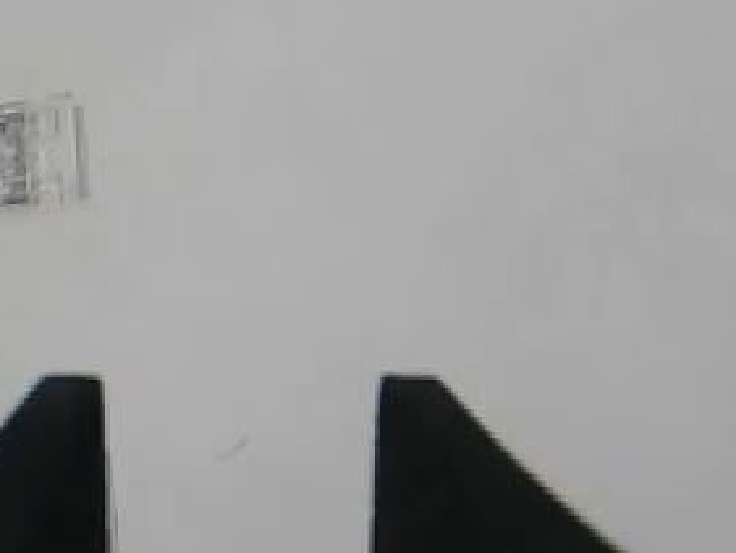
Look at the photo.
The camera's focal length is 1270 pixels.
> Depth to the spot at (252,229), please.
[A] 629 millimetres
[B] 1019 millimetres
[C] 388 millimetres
C
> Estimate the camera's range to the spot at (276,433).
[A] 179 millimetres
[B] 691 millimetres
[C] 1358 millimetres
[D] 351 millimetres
D
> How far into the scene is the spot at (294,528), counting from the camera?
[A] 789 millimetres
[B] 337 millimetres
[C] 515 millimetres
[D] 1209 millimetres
B
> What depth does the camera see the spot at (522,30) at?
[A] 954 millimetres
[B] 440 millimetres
B
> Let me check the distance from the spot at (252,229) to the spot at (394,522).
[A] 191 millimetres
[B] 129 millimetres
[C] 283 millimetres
C
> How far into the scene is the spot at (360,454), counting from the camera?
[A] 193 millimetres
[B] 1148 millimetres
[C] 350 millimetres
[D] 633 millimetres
C
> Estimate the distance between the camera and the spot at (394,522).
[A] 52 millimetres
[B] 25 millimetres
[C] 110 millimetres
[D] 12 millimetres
C
